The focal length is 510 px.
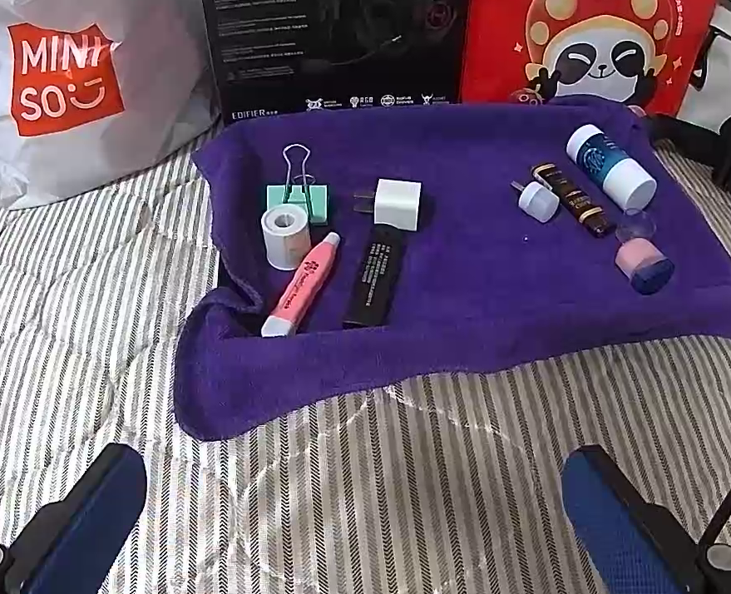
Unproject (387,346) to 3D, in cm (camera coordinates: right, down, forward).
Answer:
(1.1, 2.5, 25.3)

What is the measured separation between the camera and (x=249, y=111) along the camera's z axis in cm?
41.2

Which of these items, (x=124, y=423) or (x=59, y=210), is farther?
(x=59, y=210)

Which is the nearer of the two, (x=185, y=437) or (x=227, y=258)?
(x=185, y=437)

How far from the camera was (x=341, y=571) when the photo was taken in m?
0.213

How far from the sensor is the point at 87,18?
0.812ft

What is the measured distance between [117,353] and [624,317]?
11.81 inches

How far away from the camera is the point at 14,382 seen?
271 mm

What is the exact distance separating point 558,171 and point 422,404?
0.720 ft

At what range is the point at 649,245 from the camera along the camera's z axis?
0.312 meters

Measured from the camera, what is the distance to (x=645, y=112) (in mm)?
422

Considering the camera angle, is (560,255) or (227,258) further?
(560,255)

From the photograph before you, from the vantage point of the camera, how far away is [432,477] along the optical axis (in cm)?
24.3

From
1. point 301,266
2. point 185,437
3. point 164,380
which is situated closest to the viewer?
point 185,437

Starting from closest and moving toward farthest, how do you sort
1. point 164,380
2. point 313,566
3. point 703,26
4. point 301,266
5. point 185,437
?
point 313,566 < point 185,437 < point 164,380 < point 301,266 < point 703,26

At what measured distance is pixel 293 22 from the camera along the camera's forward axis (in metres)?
0.353

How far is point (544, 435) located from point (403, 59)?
0.309 m

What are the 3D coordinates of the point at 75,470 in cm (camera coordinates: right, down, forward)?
(-16.1, 9.6, 23.9)

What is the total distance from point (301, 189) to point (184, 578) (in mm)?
248

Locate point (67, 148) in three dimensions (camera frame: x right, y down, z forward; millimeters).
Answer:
(-223, -112, 325)

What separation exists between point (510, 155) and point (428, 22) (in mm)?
126

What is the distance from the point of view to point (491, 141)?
0.392 metres

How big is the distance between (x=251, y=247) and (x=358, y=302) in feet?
0.259
